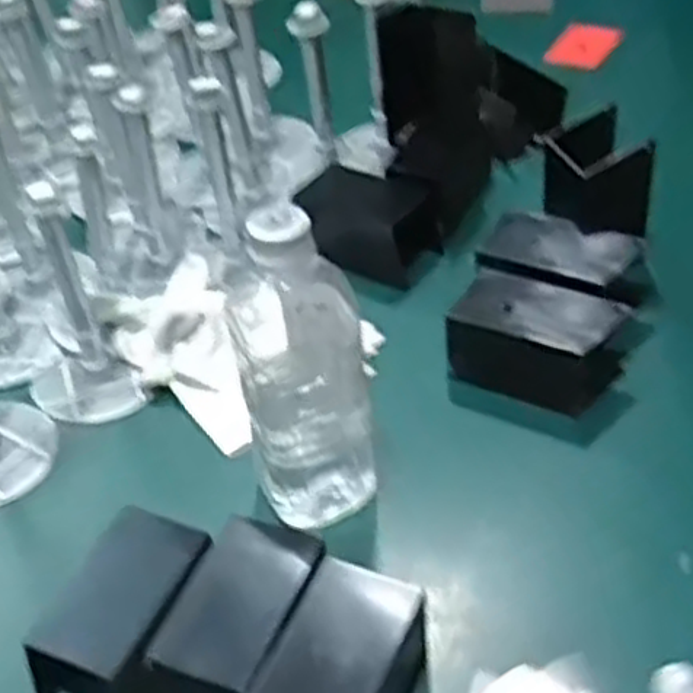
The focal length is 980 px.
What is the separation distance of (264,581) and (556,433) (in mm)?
229

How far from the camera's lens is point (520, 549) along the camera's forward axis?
0.57m

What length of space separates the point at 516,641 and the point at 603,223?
305 mm

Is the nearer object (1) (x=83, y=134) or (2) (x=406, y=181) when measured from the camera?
(1) (x=83, y=134)

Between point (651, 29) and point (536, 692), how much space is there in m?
0.91

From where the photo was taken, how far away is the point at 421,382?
66.9 cm

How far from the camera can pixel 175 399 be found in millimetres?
664

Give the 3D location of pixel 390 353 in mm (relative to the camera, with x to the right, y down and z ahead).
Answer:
(31, 5, 689)

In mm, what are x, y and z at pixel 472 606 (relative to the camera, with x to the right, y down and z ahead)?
(71, 147, 547)

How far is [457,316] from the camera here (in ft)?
2.08

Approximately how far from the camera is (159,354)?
2.256ft

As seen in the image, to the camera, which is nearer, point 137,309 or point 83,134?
point 83,134

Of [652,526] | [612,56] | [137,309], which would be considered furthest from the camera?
[612,56]

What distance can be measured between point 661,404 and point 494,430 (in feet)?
0.36

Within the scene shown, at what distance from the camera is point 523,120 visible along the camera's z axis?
34.50 inches

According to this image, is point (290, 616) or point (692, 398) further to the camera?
point (692, 398)

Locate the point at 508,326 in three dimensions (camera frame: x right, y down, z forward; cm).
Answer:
(10.2, -1.2, 61.9)

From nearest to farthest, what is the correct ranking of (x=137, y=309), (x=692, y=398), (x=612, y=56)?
1. (x=692, y=398)
2. (x=137, y=309)
3. (x=612, y=56)

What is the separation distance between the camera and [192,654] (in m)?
0.46

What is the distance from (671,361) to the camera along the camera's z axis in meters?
0.66

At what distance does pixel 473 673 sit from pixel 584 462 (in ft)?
0.52

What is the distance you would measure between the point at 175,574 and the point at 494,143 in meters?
0.50

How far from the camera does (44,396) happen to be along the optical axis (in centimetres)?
67.8
